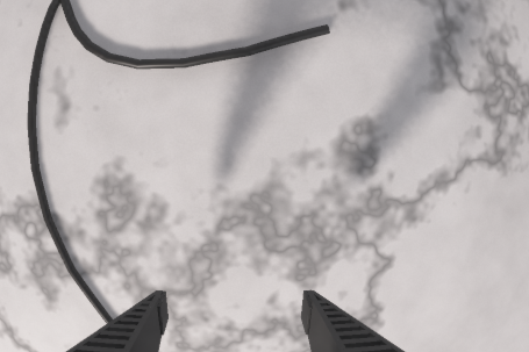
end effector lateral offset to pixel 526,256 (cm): 22.0 right
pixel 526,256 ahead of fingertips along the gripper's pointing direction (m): 0.042
